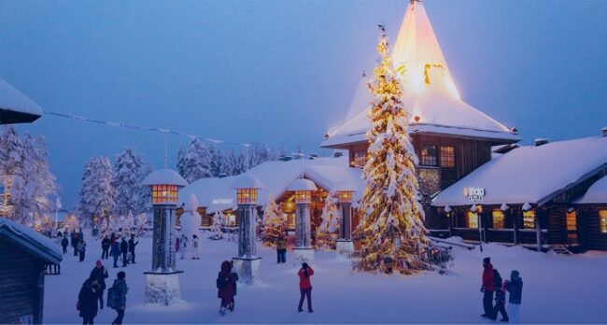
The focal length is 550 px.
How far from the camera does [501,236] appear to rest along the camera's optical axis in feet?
112

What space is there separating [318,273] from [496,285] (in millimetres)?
11562

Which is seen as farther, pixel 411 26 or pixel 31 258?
pixel 411 26

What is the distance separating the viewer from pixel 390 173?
23.5m

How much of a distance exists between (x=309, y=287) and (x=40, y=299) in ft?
22.2

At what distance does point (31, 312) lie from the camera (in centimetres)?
1016

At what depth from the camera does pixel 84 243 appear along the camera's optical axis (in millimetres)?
31578

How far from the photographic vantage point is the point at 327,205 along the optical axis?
36.6m

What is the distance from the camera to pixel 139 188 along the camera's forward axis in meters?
77.7

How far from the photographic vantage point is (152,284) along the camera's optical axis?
15953 millimetres

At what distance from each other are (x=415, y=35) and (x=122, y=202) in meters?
47.2

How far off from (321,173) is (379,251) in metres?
16.5

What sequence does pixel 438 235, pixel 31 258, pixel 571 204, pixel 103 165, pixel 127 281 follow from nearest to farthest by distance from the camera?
pixel 31 258 → pixel 127 281 → pixel 571 204 → pixel 438 235 → pixel 103 165

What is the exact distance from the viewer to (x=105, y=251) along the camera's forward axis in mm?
32125

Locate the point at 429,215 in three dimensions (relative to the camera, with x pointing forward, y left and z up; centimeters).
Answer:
(3697, -849, -357)

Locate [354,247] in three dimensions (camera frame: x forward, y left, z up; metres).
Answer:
(33.59, -3.12, -5.19)

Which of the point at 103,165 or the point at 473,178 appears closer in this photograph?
the point at 473,178

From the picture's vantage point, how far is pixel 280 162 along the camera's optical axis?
53.9m

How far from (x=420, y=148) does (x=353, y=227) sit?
716cm

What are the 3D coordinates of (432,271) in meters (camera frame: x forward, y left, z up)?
(23.00, -5.44, -4.57)

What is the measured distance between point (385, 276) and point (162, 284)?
9963 mm

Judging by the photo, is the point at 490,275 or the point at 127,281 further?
the point at 127,281

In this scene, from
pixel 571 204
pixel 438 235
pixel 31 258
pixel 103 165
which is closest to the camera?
pixel 31 258
